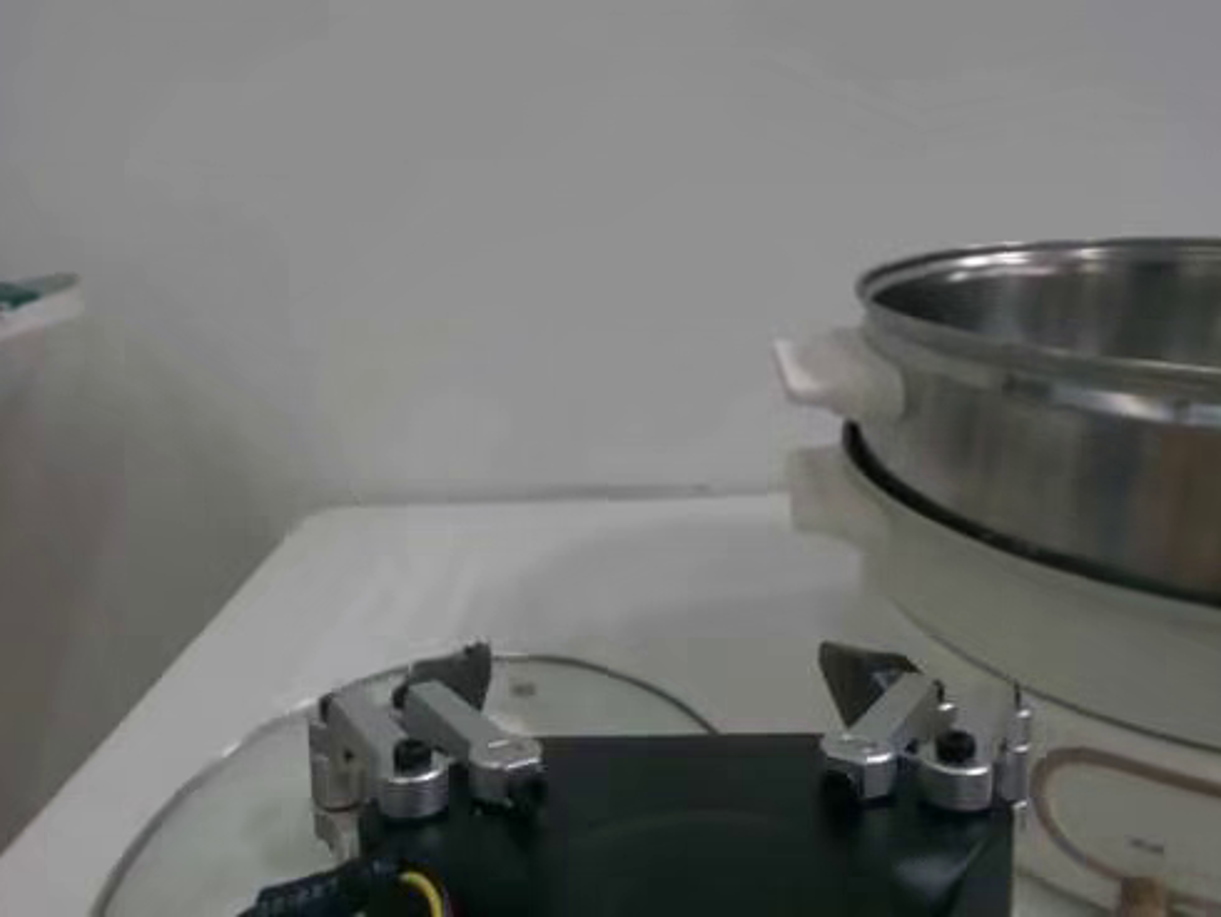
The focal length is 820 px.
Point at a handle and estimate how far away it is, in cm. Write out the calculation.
Position in the image: (838, 377)
Edge pixels: (781, 375), (900, 375)
Size in pixels = 900 - 781 = 119 px
Physical size ≈ 4.8 cm
Depth = focal length × physical size / size in pixels = 820 × 4.8 / 119 = 33.1 cm
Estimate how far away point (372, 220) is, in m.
0.632
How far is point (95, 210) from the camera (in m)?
0.636
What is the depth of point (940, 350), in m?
0.289
